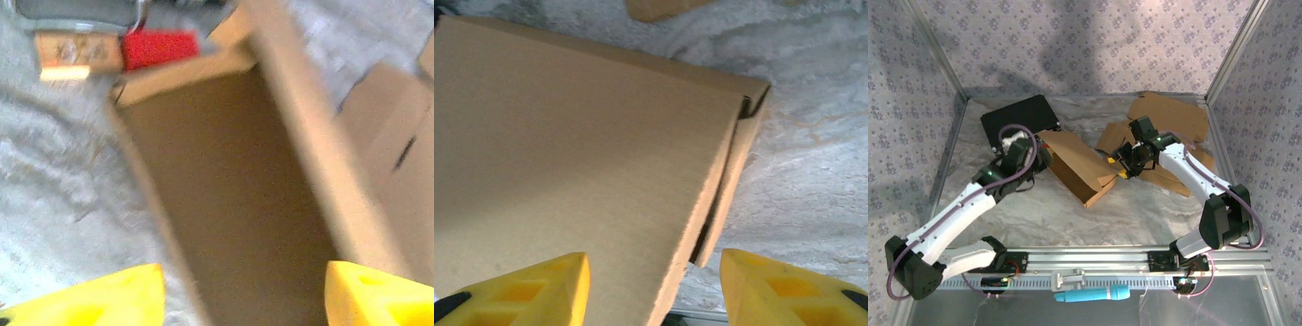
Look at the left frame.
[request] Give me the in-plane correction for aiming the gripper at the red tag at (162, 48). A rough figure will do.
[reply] Left 7cm; up 2cm.
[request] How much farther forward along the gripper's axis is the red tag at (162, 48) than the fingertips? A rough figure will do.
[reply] 23cm.
